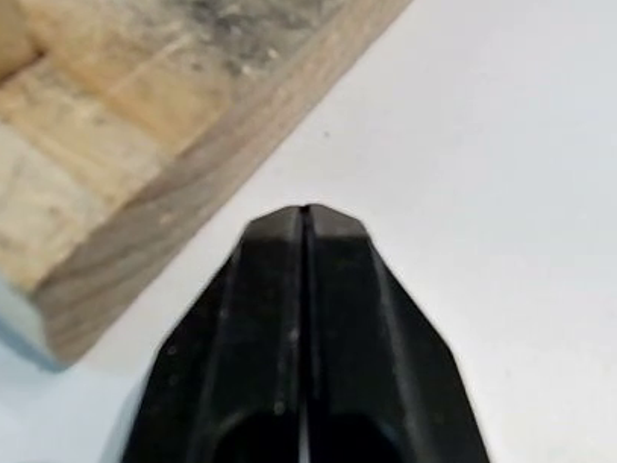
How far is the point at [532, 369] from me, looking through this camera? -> ~9.4 cm
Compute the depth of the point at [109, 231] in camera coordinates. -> ~7.5 cm
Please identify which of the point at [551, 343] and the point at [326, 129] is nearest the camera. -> the point at [551, 343]
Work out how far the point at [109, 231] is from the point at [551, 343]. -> ~8.8 cm
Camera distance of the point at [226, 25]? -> ~10.1 cm
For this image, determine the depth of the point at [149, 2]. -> ~10.2 cm
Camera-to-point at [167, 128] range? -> ~8.4 cm
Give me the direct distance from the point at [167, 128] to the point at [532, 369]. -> ~8.4 cm
